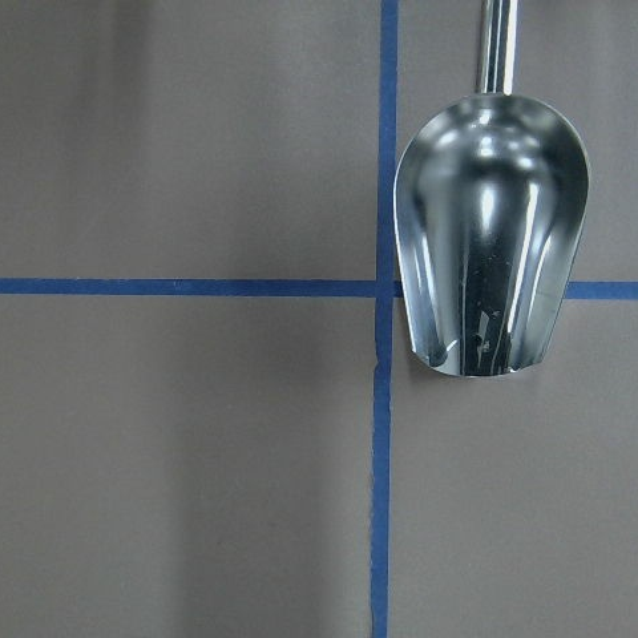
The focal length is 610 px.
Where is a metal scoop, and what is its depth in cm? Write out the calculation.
Pixel: (492, 254)
Endpoints: (395, 188), (588, 188)
Size in the image = 588 − 395 = 193 px
Real size ≈ 9.5 cm
Distance = focal length × real size ÷ size in the image = 610 × 9.5 ÷ 193 = 30.0 cm
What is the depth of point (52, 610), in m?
0.373
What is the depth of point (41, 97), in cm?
39.4
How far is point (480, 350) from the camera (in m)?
0.331
